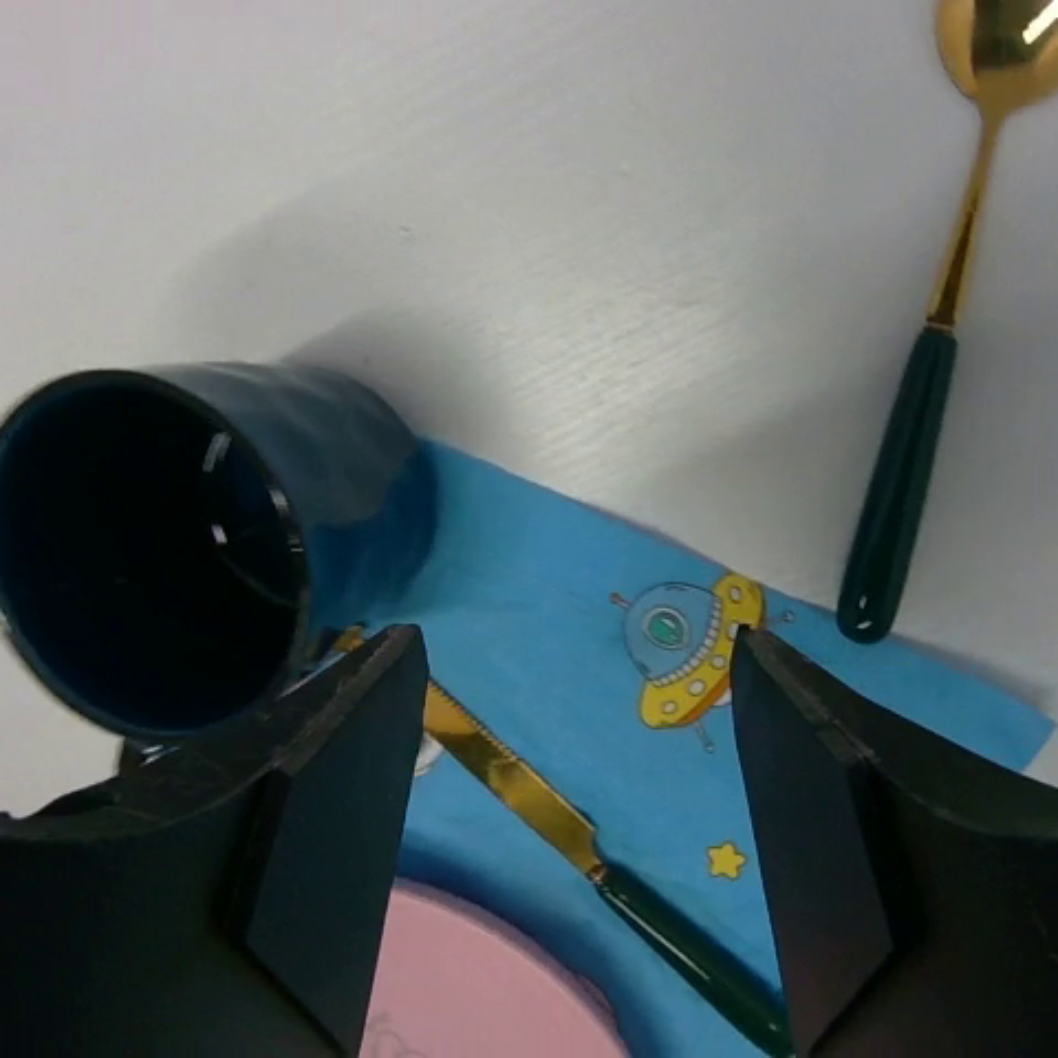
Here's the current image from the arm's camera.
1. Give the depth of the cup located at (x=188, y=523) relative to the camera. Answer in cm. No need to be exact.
25 cm.
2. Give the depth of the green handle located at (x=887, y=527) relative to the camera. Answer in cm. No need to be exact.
23 cm.
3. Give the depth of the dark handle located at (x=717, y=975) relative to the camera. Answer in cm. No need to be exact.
27 cm.
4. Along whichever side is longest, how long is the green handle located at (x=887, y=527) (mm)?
Roughly 84 mm.
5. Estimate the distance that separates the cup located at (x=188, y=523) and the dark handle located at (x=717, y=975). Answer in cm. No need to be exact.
Roughly 21 cm in a straight line.
